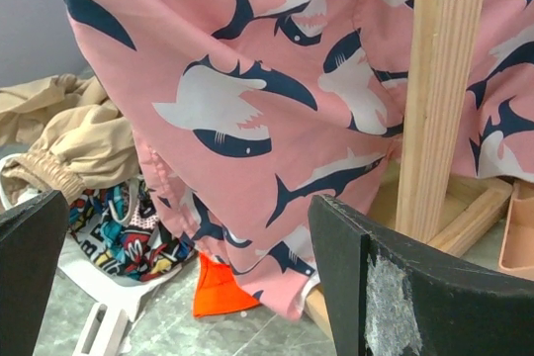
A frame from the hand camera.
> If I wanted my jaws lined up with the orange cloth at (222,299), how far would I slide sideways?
right 25 mm
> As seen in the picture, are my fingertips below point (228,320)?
no
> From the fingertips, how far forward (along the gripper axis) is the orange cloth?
approx. 103 mm
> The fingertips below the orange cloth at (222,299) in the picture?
no
